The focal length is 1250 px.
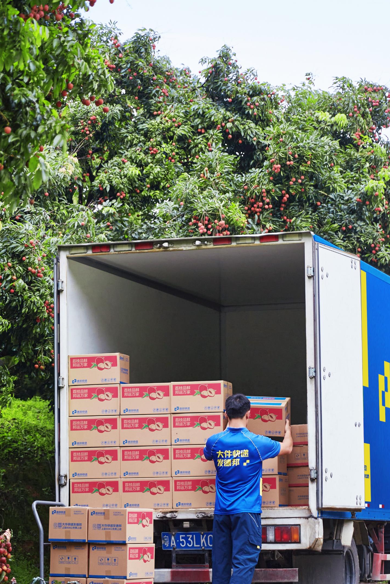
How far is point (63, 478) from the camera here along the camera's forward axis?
10503mm

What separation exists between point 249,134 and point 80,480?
972cm

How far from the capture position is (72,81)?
730cm

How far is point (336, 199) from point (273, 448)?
9096 millimetres

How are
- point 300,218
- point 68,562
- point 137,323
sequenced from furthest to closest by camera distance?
point 300,218, point 137,323, point 68,562

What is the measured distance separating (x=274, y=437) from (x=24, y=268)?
4005 millimetres

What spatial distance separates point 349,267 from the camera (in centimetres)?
1086

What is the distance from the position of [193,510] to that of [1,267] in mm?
4039

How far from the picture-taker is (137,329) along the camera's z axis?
1260cm

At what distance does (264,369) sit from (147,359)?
2.76 meters

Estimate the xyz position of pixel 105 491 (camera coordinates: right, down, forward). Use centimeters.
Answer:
(-75, 167, 1043)

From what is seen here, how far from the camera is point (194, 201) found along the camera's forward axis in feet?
52.4

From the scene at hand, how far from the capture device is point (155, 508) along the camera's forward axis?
34.1 ft

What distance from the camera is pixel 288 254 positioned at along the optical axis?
40.5ft

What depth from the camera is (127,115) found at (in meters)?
20.3

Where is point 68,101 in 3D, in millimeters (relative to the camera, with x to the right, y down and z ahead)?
(-1846, -2788, 18063)

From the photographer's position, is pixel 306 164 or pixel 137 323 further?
pixel 306 164

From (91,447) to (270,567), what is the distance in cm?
187

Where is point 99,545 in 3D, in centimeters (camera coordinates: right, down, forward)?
(-74, 197, 971)

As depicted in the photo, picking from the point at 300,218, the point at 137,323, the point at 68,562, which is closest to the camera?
the point at 68,562

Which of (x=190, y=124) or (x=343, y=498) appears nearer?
(x=343, y=498)

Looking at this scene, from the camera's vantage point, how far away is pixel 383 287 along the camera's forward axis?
12.0 m
